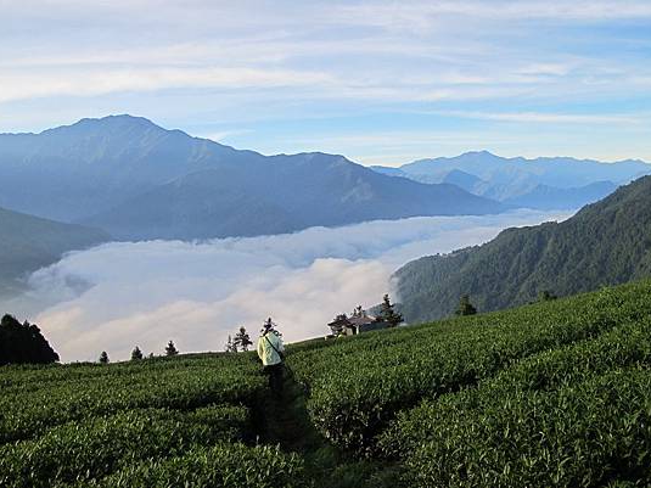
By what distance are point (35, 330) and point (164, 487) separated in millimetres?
58404

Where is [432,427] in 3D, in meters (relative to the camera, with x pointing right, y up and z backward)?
(1.97, -3.38, -10.39)

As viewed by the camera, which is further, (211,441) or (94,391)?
(94,391)

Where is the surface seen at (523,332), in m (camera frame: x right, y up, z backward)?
(6.50, -2.92, -18.45)

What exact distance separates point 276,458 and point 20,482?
418 centimetres

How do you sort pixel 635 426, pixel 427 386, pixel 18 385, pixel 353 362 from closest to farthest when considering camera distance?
1. pixel 635 426
2. pixel 427 386
3. pixel 353 362
4. pixel 18 385

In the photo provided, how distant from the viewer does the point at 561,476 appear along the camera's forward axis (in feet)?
24.2

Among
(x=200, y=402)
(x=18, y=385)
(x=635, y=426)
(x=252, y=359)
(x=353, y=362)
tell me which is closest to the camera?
(x=635, y=426)

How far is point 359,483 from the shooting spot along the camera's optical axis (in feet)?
37.3

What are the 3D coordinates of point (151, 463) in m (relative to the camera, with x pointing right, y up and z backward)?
(-2.88, -3.64, -9.47)

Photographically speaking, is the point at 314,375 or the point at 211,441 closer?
the point at 211,441

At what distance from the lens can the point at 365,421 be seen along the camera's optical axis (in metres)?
13.0

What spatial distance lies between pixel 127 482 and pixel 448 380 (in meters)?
8.09

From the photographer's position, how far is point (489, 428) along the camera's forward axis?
29.3ft

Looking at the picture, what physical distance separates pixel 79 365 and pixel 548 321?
2902 cm

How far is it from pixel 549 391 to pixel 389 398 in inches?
145

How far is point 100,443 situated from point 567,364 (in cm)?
996

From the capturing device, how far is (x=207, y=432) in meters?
12.1

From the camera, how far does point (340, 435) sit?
44.8ft

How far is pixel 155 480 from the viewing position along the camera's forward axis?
868 cm

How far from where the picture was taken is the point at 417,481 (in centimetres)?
943

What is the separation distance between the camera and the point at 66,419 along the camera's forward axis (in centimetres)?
1499
